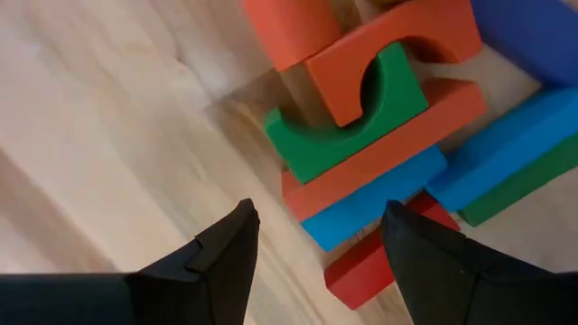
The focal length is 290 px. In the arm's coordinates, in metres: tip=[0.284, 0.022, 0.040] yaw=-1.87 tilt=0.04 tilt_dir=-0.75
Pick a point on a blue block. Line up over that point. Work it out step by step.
Blue block: pixel (334, 225)
Spot straight below the gripper: (315, 200)
Offset right in the picture ~ 0.010 m
Offset up in the picture ~ -0.019 m
Picture right, in the arm's axes = (cos(yaw), sin(yaw)) = (cos(-1.87), sin(-1.87)) = (-0.295, -0.956)
Picture up, in the arm's axes = (-sin(yaw), cos(yaw)) = (0.956, -0.295)
Move = offset right * picture right + offset up * picture up = 0.010 * (-0.295, -0.956) + (-0.019) * (0.956, -0.295) = (-0.021, -0.004) m
New position = tip + move = (0.284, 0.022) + (-0.021, -0.004) = (0.263, 0.018) m
Length of the move = sqrt((-0.021)**2 + (-0.004)**2) = 0.021 m
Lined up to begin with (within 0.02 m)? 0.021 >= 0.02, so no
